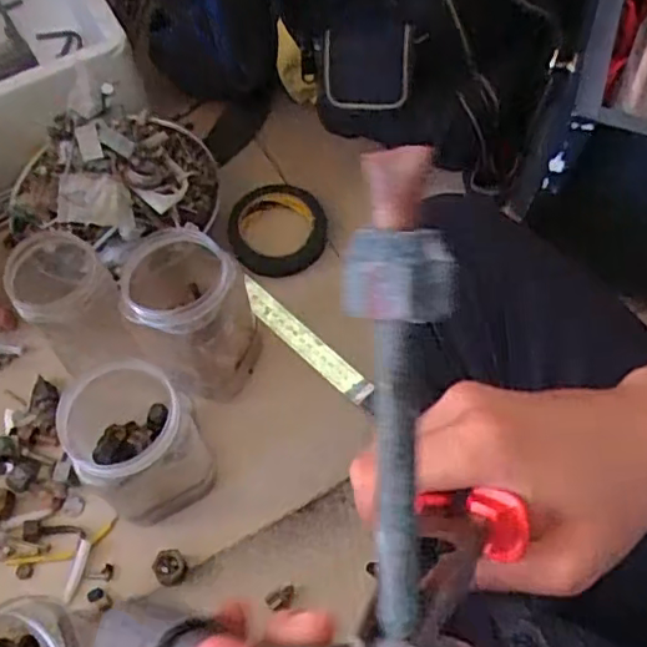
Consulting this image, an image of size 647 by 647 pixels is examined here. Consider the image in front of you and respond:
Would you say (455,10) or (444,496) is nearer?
(444,496)

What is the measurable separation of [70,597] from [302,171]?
0.492 m

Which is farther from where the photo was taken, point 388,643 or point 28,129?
point 28,129

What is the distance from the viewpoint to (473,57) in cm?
75.3

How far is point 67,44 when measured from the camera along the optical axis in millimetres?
931

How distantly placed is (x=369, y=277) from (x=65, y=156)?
0.619 m

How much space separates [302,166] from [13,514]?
468 millimetres

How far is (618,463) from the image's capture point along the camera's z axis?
0.264m

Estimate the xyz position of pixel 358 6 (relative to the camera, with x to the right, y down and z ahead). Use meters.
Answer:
(0.034, -0.309, 0.689)

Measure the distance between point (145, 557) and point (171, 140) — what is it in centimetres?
41.8

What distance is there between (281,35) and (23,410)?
18.46 inches

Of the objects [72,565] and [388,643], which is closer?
[388,643]

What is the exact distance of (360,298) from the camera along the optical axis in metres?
0.144

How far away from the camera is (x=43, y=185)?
2.226 ft

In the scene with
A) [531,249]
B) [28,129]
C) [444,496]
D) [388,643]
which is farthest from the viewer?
[28,129]

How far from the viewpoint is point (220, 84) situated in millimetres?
827

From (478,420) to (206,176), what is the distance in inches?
22.49

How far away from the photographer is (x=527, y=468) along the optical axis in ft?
0.803

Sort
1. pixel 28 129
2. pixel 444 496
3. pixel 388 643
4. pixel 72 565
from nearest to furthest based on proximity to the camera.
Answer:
pixel 388 643, pixel 444 496, pixel 72 565, pixel 28 129

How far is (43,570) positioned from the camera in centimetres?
62.6

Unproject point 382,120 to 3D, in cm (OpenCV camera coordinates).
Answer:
(6.5, -22.7, 79.2)

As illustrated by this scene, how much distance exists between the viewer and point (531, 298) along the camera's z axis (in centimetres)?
55.8

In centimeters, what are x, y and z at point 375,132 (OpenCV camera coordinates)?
(6.0, -21.9, 81.3)
